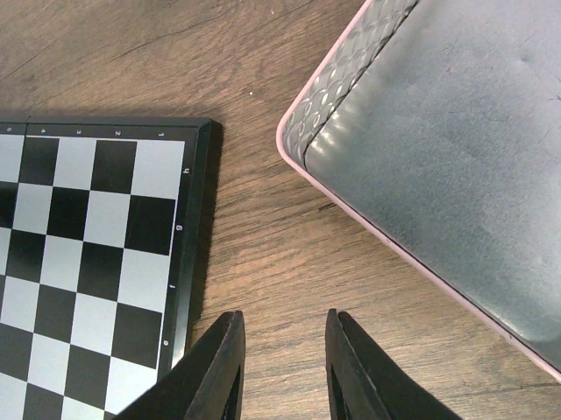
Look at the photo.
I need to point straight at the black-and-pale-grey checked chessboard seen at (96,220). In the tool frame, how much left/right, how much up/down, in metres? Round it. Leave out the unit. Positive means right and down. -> (-0.11, 0.02)
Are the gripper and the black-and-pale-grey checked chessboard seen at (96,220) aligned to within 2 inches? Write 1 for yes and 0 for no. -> 0
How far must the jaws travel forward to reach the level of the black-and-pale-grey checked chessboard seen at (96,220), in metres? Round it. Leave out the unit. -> 0.11
